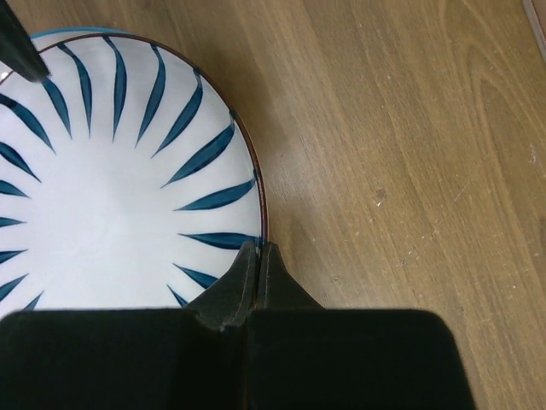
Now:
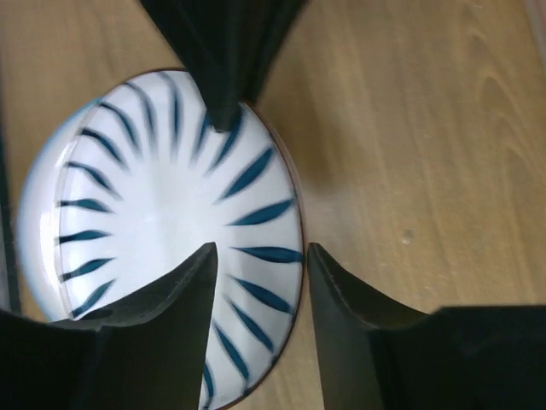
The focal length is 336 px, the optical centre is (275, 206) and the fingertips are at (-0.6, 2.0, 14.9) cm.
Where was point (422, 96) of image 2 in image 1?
[378, 30]
